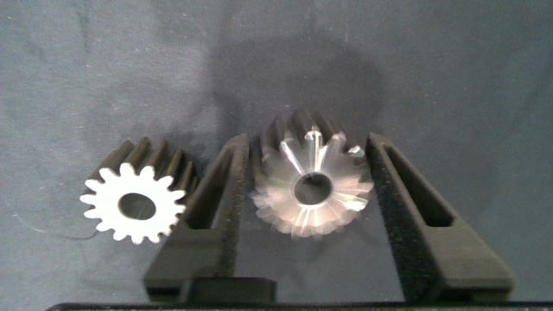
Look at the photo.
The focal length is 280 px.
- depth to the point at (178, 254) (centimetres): 7
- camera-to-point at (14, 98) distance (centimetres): 11
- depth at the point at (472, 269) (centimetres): 6
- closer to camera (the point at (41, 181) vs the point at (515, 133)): point at (41, 181)
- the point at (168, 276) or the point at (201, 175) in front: point at (168, 276)
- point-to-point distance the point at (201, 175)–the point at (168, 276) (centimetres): 8
